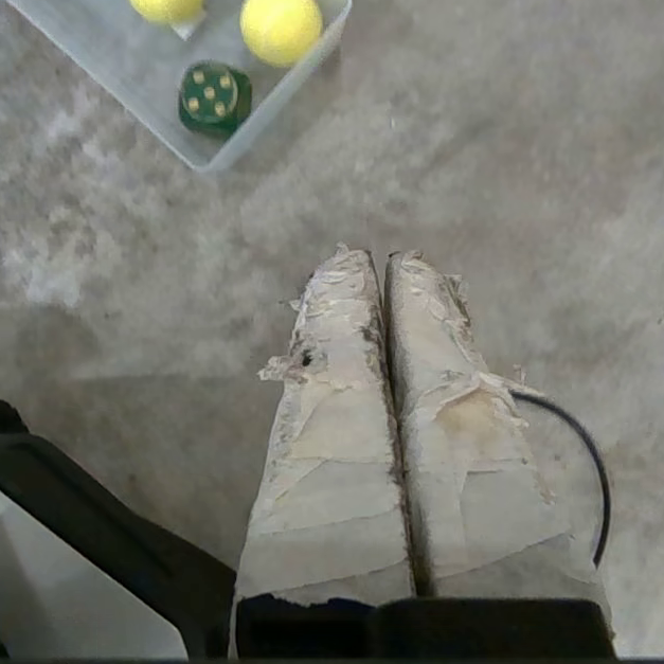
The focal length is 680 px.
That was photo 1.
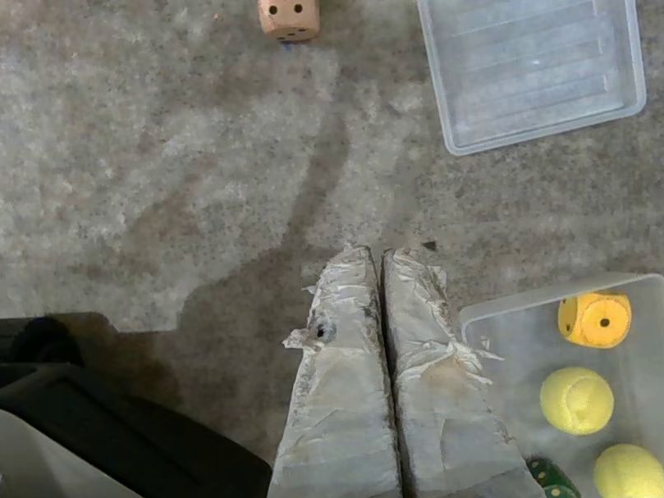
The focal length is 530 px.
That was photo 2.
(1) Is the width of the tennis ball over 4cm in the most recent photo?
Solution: Yes.
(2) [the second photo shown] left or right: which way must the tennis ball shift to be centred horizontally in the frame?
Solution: Left.
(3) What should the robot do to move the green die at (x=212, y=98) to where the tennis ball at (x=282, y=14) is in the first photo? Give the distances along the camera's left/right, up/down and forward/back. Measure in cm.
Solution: Right: 5.7cm, then up: 6.4cm, then back: 1.2cm.
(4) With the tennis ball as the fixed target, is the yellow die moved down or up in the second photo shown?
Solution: Down.
